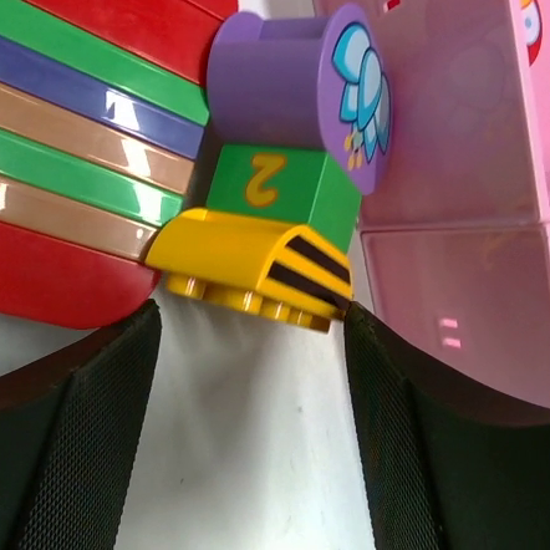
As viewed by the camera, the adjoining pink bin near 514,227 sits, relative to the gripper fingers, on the right.
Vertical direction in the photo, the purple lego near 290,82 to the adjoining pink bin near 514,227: down.
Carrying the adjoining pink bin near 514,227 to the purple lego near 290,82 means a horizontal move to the left in the frame.
